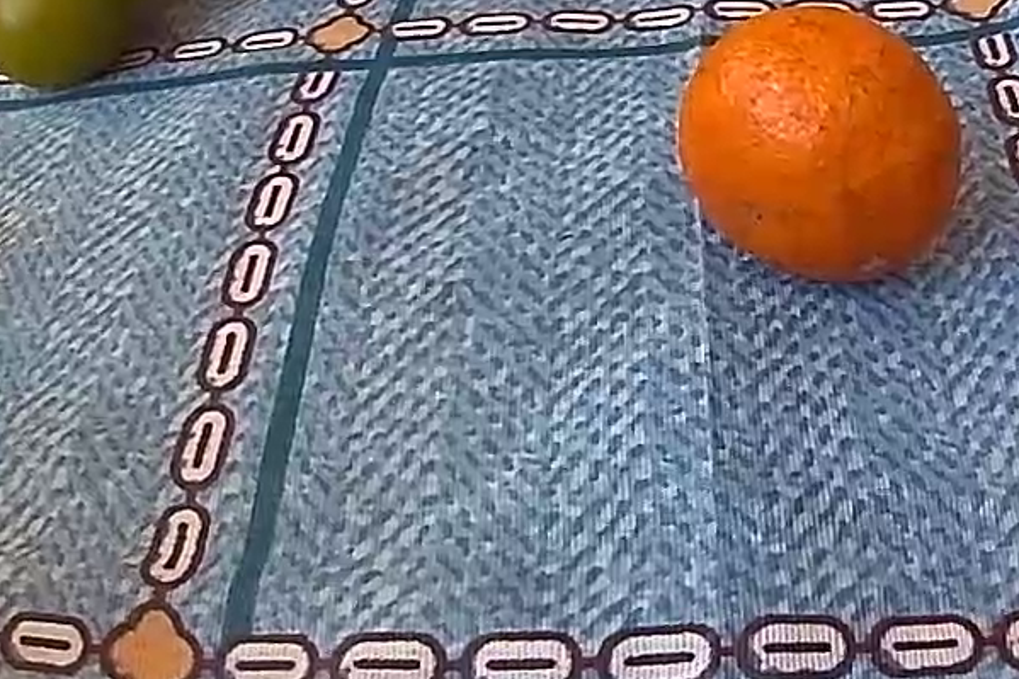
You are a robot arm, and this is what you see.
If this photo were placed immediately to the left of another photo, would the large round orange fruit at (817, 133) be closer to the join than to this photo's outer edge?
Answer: yes
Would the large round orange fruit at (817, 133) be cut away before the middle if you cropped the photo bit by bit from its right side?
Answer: yes
